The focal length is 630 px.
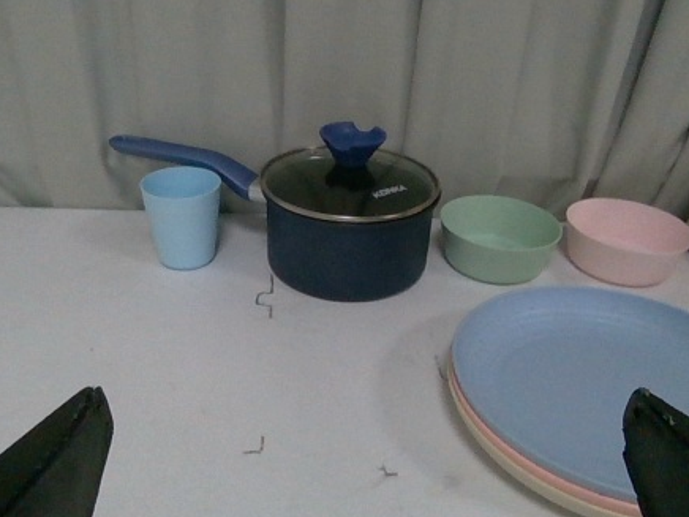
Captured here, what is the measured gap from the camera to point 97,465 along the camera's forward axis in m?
0.09

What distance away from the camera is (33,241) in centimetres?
64.1

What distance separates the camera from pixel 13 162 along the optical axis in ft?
2.18

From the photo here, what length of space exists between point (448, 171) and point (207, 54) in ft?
0.92

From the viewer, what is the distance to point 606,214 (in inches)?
27.53

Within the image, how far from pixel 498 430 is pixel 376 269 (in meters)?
0.20

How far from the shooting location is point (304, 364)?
0.50 m

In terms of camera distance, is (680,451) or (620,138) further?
(620,138)

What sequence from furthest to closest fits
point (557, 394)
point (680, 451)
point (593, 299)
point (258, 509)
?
point (593, 299)
point (557, 394)
point (258, 509)
point (680, 451)

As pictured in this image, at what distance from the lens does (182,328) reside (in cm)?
53.3

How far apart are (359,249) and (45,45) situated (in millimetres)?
361

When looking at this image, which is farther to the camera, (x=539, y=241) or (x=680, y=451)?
(x=539, y=241)

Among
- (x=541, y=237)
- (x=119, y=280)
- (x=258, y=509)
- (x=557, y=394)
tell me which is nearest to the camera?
(x=258, y=509)

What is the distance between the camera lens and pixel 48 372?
0.47 metres

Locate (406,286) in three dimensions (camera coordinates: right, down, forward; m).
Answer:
(0.058, 0.027, 0.604)

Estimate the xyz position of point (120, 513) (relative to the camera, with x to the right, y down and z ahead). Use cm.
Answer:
(-13.6, 15.5, 37.2)

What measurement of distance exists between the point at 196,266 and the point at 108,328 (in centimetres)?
11.7

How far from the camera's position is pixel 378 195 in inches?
22.11

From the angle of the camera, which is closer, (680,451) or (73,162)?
(680,451)

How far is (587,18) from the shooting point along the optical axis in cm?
61.1

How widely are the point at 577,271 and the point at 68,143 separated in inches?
21.46

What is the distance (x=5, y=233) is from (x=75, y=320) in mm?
195

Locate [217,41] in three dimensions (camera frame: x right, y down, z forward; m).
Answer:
(-0.122, -0.208, 0.597)
